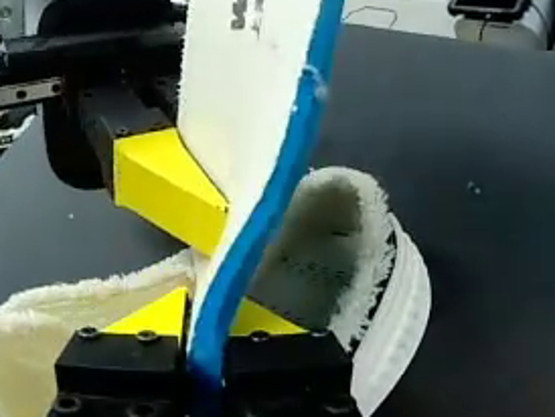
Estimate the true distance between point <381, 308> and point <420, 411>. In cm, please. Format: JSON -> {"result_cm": 5.2}
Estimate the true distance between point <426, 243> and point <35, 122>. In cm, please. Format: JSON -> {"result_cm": 57.2}
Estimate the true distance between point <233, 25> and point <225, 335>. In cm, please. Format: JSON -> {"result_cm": 7.2}
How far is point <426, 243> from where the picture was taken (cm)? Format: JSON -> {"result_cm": 17.9}
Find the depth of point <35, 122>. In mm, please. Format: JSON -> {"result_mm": 546}
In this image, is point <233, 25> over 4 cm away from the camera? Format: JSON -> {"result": true}
